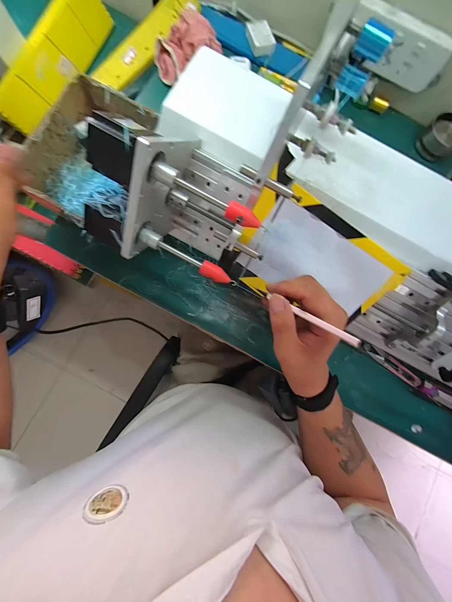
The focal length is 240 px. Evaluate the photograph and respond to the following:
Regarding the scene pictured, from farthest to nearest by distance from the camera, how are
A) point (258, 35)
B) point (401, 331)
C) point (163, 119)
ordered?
1. point (258, 35)
2. point (401, 331)
3. point (163, 119)

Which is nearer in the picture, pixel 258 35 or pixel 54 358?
pixel 258 35

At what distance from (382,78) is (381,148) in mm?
232

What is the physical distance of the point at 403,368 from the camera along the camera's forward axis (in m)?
0.44

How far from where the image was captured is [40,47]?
493mm

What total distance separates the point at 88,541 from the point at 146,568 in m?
0.05

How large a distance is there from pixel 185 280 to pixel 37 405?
117.8 cm

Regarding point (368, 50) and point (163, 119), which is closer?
point (368, 50)

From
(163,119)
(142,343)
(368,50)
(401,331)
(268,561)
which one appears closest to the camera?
(268,561)

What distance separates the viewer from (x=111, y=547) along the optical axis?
174 millimetres

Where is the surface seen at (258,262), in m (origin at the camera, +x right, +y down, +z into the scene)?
(0.047, -0.055, 0.348)

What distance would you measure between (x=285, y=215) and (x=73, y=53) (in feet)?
2.08

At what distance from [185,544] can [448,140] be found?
73.1 cm

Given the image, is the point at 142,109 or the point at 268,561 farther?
the point at 142,109

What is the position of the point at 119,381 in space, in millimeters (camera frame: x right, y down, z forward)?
(-474, 360, 1082)

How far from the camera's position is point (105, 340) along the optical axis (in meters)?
1.11

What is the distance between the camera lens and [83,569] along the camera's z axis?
0.526ft

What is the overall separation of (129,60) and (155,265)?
1.488ft

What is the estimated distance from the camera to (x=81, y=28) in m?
0.53

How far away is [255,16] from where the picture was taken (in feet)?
1.63

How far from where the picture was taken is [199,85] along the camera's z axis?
34.5 cm

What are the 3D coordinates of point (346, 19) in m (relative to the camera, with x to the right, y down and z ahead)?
(0.102, -0.240, 0.207)

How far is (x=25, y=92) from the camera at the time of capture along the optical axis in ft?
1.62
